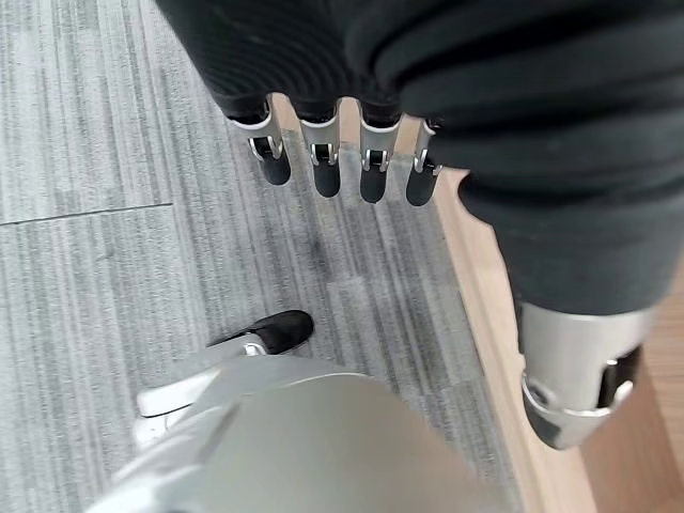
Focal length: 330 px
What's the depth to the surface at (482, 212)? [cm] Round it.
7 centimetres
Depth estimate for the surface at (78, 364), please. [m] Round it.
0.51 metres
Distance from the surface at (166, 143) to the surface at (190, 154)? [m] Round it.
0.04 metres
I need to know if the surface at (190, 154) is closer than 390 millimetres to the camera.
no
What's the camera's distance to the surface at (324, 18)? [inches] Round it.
2 inches
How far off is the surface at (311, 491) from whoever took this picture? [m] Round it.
0.13 metres
